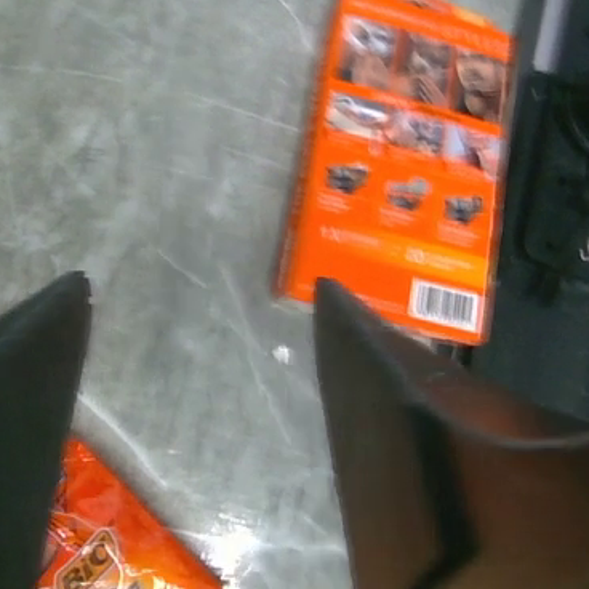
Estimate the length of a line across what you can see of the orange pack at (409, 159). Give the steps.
Real size: about 10.3 cm
Edges: (306, 138), (497, 178)
Size in the image = sqrt((497 - 306)^2 + (178 - 138)^2) = 195 px
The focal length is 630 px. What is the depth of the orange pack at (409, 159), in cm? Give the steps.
Depth = focal length * real size / size in the image = 630 * 10.3 / 195 = 33.3 cm
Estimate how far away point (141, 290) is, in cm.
30.5
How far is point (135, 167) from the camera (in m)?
0.320
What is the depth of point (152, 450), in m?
0.288
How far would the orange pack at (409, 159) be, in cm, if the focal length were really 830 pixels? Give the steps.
Depth = focal length * real size / size in the image = 830 * 10.3 / 195 = 43.8 cm
